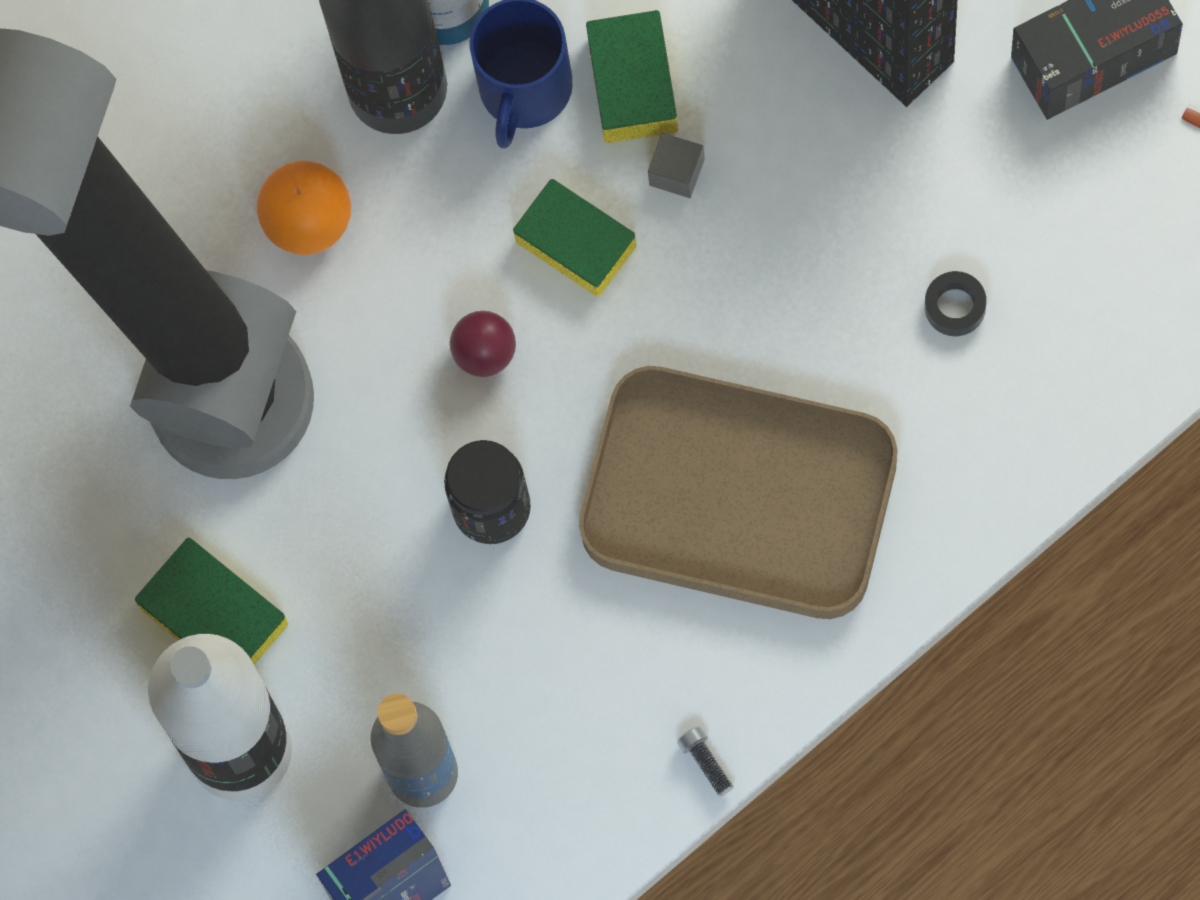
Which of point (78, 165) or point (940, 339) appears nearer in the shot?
point (78, 165)

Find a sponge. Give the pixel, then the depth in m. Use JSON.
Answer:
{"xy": [209, 602], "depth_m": 3.940}

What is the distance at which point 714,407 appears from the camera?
3994 mm

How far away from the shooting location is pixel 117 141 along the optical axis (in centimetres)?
409.2

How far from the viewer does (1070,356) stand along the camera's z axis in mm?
3992

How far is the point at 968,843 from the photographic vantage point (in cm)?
470.4

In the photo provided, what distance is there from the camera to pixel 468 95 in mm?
4086

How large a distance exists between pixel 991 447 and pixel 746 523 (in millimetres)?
218

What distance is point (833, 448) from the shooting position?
397.8 cm

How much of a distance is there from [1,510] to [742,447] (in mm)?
636

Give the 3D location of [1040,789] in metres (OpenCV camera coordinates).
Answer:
(0.444, 0.342, 4.716)

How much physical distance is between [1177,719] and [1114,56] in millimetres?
970

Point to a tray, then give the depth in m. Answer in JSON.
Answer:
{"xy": [738, 492], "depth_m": 3.972}

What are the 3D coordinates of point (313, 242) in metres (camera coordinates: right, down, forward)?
(-0.245, -0.177, 4.002)

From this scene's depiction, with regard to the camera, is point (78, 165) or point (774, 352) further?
point (774, 352)

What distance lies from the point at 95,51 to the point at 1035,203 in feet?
2.74

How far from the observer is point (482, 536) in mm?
3945

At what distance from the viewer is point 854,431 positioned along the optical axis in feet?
13.06
